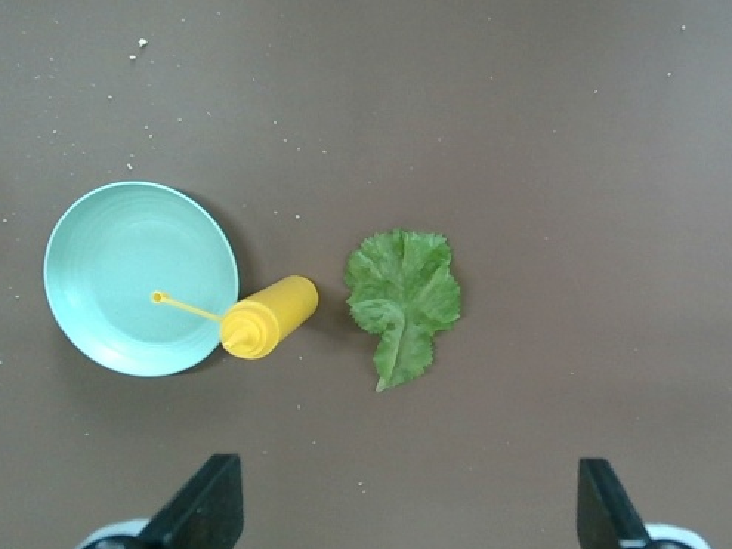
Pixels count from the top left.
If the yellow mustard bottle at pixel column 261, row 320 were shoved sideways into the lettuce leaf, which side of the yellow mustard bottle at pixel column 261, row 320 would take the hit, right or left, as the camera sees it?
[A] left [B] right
B

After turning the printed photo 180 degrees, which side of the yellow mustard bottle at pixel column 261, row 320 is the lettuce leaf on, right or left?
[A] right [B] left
B

